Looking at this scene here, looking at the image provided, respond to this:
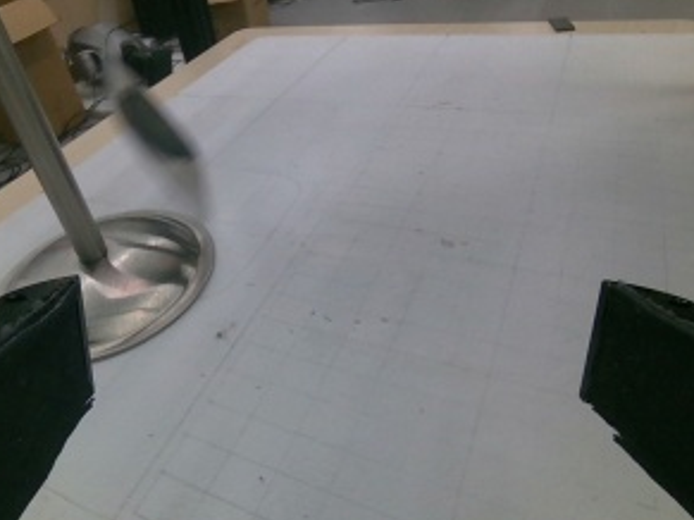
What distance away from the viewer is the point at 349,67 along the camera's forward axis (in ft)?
1.879

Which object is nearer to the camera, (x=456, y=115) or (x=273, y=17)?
(x=456, y=115)

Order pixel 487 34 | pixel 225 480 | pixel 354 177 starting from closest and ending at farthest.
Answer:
1. pixel 225 480
2. pixel 354 177
3. pixel 487 34

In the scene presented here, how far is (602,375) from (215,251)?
11.22 inches

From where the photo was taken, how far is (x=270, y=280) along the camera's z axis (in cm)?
31.3

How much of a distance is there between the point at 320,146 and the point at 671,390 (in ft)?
1.272

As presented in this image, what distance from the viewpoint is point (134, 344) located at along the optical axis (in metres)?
0.278

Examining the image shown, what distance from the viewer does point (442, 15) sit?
264.7 centimetres

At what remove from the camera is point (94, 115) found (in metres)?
2.136

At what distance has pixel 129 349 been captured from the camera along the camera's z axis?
276 millimetres

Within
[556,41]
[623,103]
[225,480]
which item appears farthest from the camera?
[556,41]

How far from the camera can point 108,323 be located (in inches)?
11.30

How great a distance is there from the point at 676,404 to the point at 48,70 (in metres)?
2.357

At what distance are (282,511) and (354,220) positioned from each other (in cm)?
19.9

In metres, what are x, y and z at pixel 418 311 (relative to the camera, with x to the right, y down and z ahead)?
(0.038, 0.028, 0.285)

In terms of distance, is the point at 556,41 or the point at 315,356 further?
the point at 556,41

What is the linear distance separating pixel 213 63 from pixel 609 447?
59.6cm

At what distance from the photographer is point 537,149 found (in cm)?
40.4

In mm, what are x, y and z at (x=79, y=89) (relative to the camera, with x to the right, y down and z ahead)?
(-1235, -792, 2272)

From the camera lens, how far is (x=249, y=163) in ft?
1.403

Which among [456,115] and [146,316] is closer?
[146,316]

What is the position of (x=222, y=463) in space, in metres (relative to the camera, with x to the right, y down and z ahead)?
(-0.055, 0.090, 0.221)

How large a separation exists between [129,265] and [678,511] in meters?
0.300
